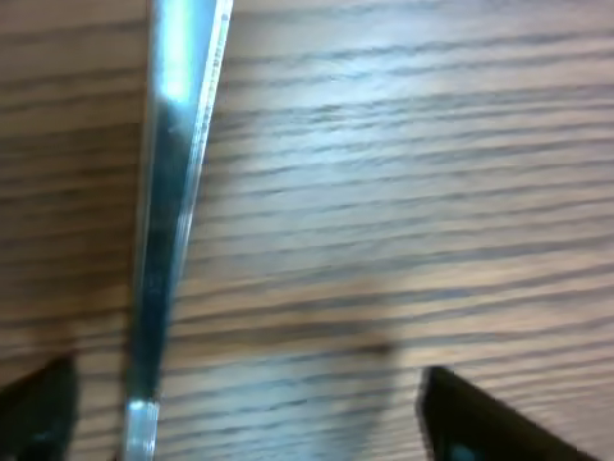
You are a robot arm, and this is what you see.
Q1. Straight-line distance, gripper fingertips to the shiny metal utensil handle at x=170, y=192? I need it in centimeters. Use a full sentence.
A1. The shiny metal utensil handle at x=170, y=192 lies roughly 4.6 centimetres from the fingertips.

